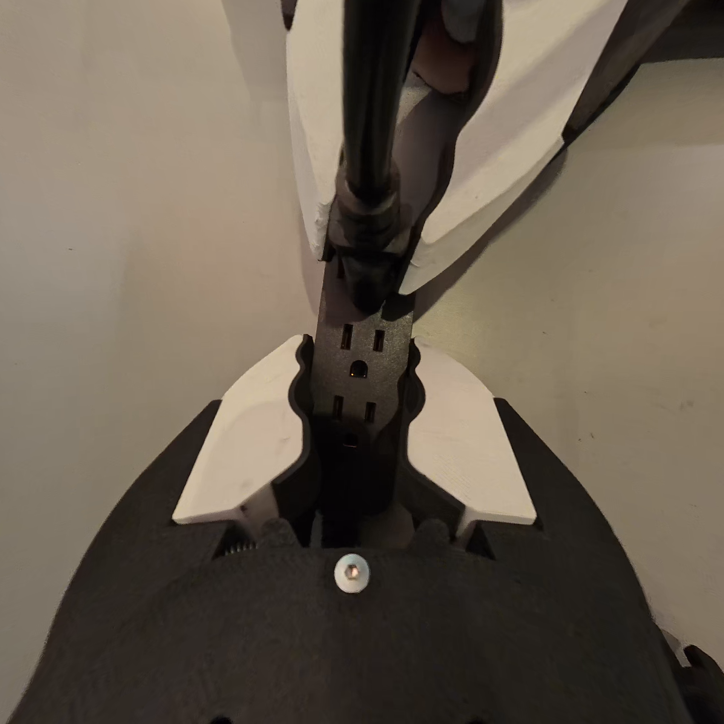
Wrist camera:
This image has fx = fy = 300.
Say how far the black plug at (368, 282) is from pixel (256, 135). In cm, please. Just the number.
12.8
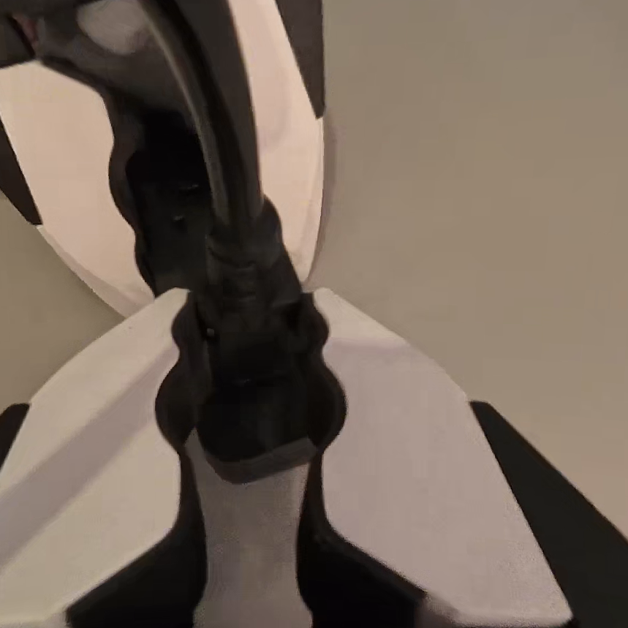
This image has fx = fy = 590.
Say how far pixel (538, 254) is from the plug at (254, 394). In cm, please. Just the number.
12.7
